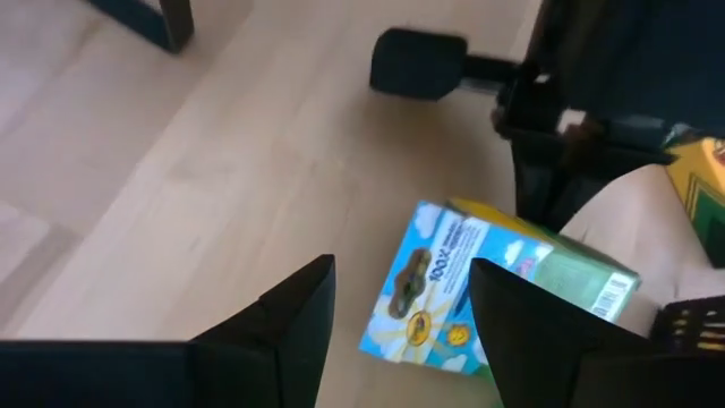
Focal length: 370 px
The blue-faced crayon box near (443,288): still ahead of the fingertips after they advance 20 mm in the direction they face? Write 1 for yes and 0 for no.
1
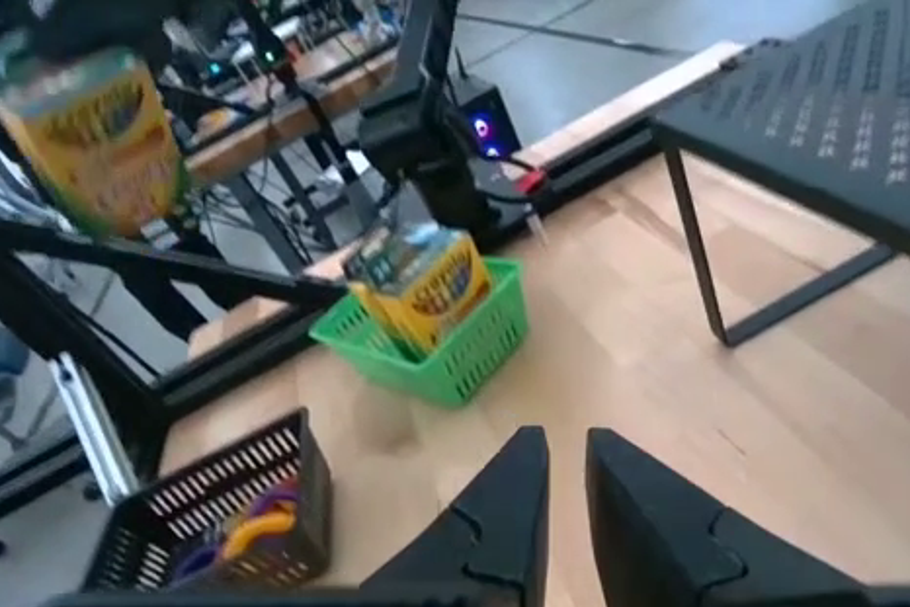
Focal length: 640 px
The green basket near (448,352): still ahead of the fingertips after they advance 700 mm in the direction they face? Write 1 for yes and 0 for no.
0
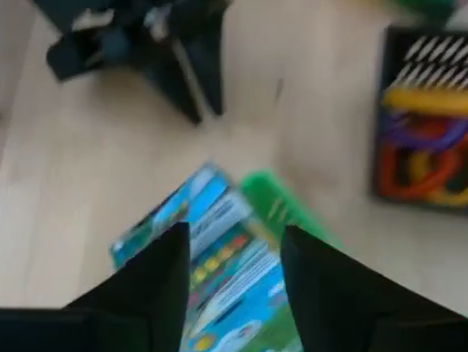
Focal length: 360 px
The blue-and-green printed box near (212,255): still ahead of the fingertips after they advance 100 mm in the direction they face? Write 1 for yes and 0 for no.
0
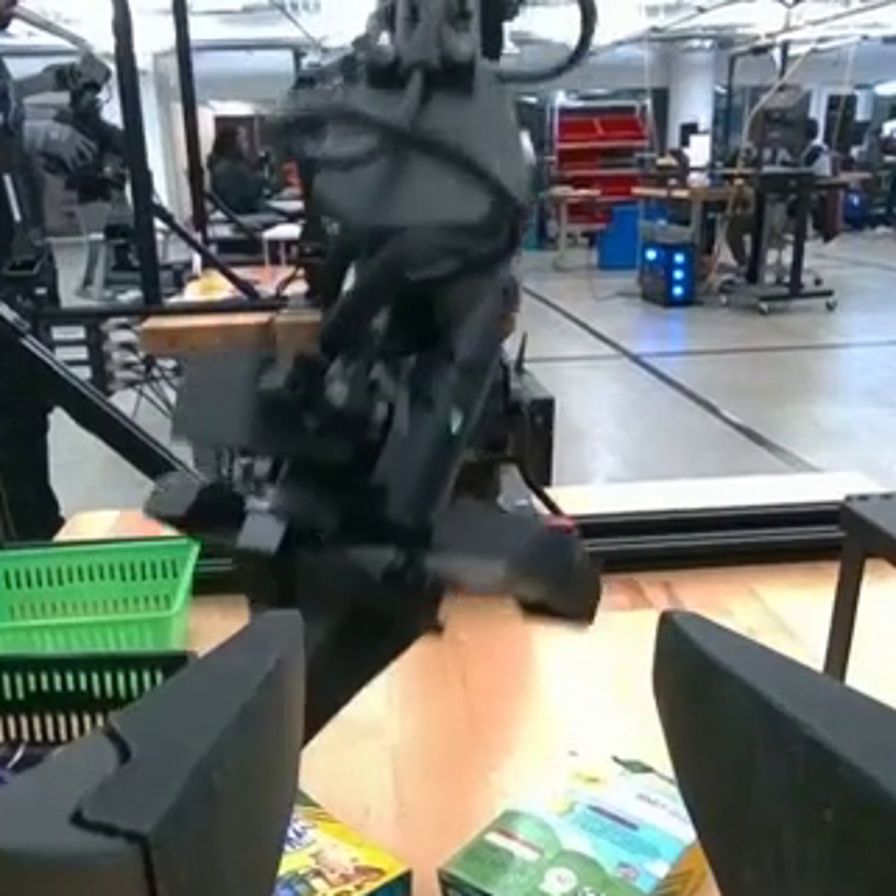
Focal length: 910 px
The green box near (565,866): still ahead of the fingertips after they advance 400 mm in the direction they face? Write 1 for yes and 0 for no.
0
